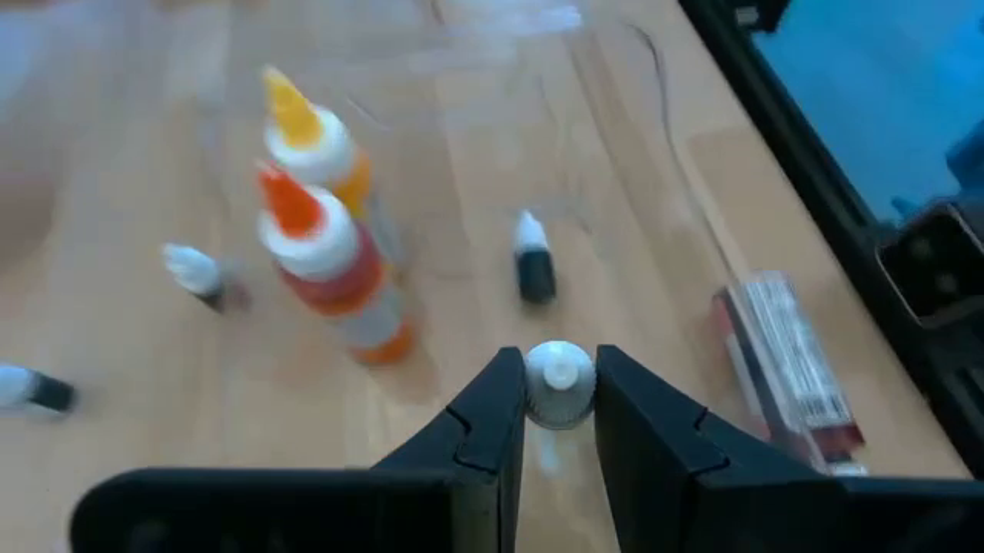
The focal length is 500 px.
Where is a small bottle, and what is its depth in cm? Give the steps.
Location: (319, 245)
Edge pixels: (298, 294), (366, 230)
Span in the image = sqrt((366 - 298)**2 + (294 - 230)**2) = 93 px
Actual span ~ 3.2 cm
Distance from the camera = focal length * actual span / span in the image = 500 * 3.2 / 93 = 17.2 cm
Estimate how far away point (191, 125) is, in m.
0.330
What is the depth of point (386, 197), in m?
0.294
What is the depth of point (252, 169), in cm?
30.9
